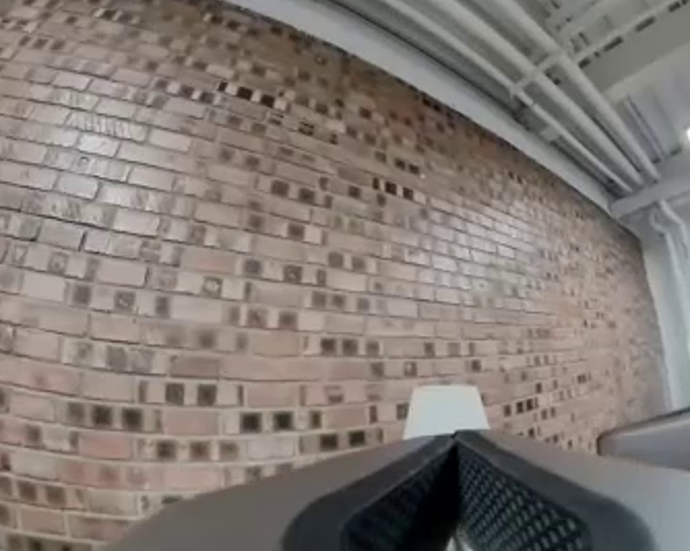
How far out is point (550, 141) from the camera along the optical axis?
1.67 m

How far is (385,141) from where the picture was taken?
1064mm

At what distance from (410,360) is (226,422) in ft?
1.64

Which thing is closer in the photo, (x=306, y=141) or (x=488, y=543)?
(x=488, y=543)

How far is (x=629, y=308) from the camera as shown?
5.167 feet

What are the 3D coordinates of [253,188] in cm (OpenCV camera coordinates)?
(-24.8, -22.6, 83.3)

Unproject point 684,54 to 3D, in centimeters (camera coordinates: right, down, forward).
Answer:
(165.9, -123.1, 77.6)

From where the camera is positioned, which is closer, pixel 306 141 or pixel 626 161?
pixel 306 141

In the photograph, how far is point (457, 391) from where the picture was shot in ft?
1.90

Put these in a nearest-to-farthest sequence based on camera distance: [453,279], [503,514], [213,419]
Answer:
[503,514] < [213,419] < [453,279]

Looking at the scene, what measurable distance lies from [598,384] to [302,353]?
58.31 inches

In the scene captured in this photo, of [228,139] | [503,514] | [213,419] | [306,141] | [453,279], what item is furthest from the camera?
[453,279]

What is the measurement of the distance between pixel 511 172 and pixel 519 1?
89.5cm

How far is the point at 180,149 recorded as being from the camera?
779 mm

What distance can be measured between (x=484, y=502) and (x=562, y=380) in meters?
1.41

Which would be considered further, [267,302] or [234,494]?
[267,302]

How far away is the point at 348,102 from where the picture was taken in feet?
3.43

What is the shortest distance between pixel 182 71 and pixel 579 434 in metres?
2.02

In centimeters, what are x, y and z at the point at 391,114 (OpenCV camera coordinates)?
(15.2, -61.9, 111.3)

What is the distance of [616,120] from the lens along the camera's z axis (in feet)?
3.95

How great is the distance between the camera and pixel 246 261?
78.1 cm

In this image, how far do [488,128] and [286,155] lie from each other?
1072mm

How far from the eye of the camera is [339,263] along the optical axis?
874 millimetres
